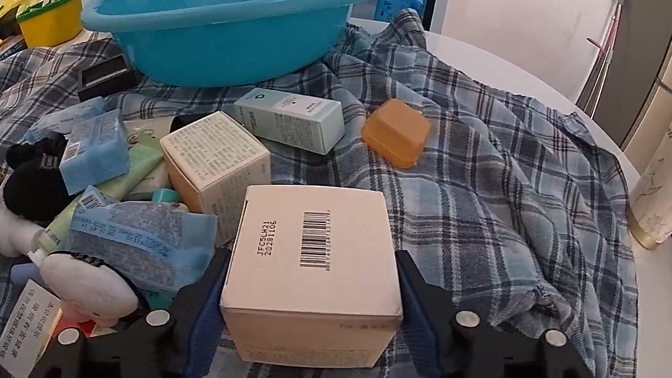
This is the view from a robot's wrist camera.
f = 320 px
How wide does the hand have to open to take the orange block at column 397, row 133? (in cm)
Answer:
4.2 centimeters.
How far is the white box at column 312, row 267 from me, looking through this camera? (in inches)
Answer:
4.0 inches.
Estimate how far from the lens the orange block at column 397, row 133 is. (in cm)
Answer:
19.4 centimeters.
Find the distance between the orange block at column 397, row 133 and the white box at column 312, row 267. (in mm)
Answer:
121 millimeters.
